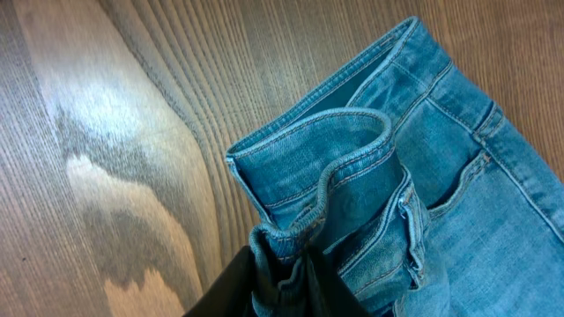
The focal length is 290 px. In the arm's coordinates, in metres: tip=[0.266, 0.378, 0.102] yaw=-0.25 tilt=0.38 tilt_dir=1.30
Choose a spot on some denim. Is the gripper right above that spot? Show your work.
Denim: pixel (455, 234)
Going straight down, the gripper lands at: (279, 198)
Error right in the image ≈ 0.122 m
Error up in the image ≈ -0.025 m
Image right, in the arm's axes = (cos(yaw), sin(yaw)) = (cos(-0.25), sin(-0.25)) = (0.969, -0.247)
Image up, in the arm's axes = (-sin(yaw), cos(yaw)) = (0.247, 0.969)
Move = error right × image right + error up × image up = 0.122 × (0.969, -0.247) + (-0.025) × (0.247, 0.969) = (0.112, -0.054) m
New position = tip + move = (0.266, 0.378) + (0.112, -0.054) = (0.378, 0.324) m
Distance to move = √(0.112² + (-0.054)²) = 0.124 m
Lined up (within 0.02 m)? 0.124 ≥ 0.02, so no
